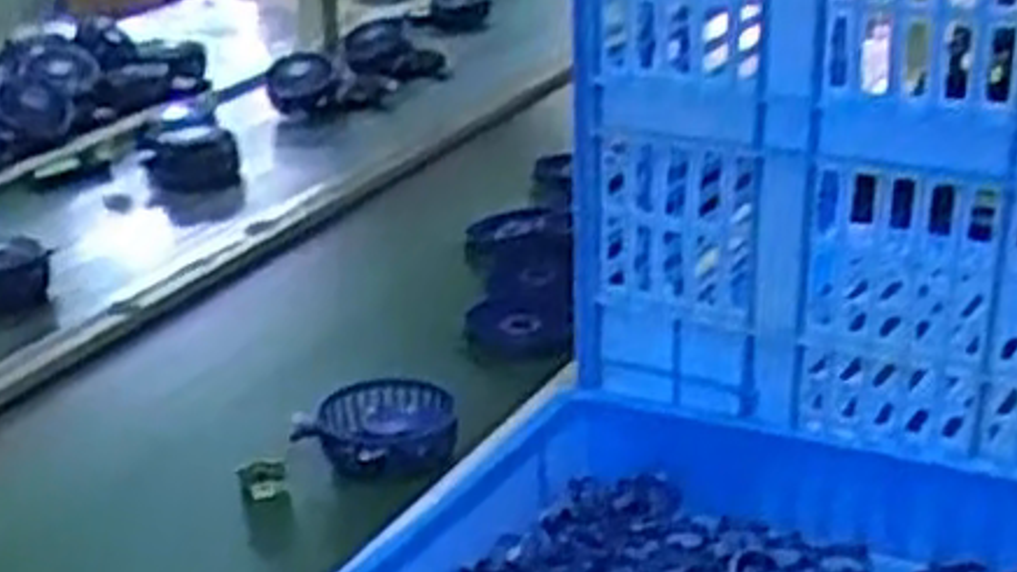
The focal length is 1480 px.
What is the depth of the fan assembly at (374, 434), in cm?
94.3
